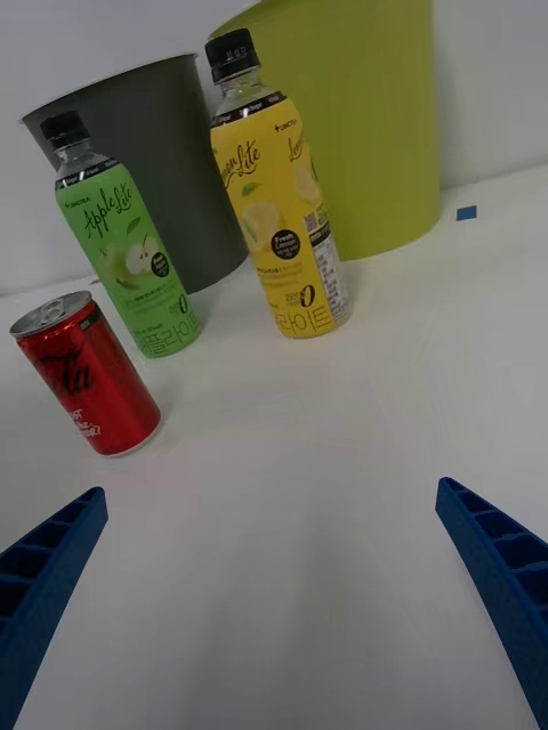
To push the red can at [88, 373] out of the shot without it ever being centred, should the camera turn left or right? right
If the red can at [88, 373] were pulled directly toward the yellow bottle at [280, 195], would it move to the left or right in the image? right
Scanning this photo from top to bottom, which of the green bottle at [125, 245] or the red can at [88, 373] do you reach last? the red can
